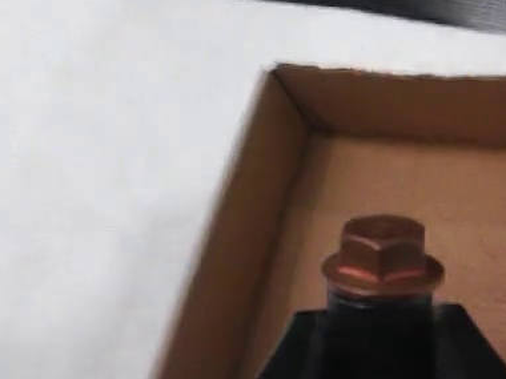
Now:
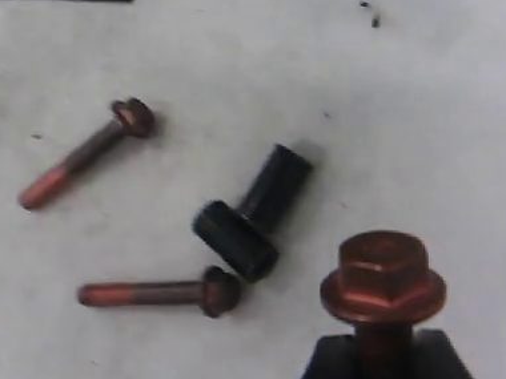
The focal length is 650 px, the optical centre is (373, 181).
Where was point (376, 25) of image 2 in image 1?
out of view
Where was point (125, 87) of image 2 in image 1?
out of view
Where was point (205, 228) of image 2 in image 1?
out of view
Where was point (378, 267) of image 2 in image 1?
moved
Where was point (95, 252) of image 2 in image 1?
out of view
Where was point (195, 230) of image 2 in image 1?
out of view
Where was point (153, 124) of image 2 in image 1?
out of view
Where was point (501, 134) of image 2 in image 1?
out of view
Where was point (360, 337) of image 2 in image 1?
on the gripper
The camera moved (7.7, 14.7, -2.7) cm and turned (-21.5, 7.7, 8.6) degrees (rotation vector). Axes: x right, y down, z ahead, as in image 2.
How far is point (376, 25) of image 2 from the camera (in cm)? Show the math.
Same point in image 1: out of view, so can't triangulate
Depth by eye ≈ 28.3 cm
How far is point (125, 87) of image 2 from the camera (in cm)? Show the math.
Same point in image 1: out of view, so can't triangulate
Depth by eye ≈ 30.0 cm
